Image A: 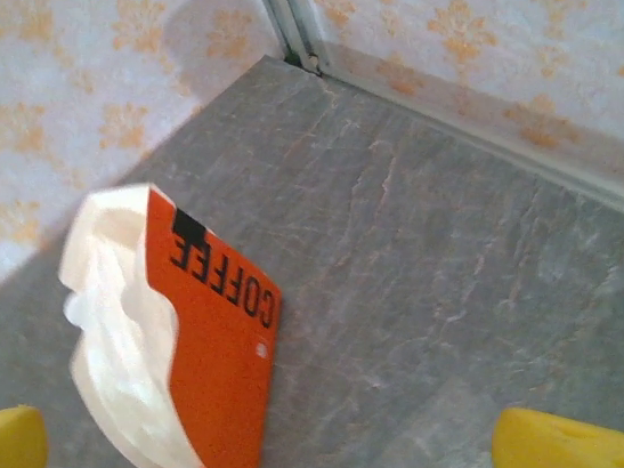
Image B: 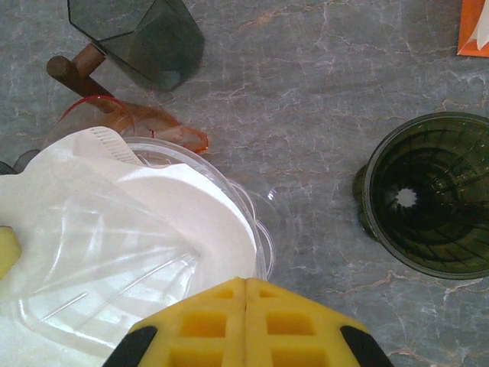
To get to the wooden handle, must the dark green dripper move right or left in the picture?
left

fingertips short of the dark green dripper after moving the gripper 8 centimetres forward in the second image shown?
yes

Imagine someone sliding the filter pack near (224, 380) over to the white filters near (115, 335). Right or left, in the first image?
left

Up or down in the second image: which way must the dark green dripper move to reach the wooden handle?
up

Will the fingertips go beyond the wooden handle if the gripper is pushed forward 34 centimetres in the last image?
yes

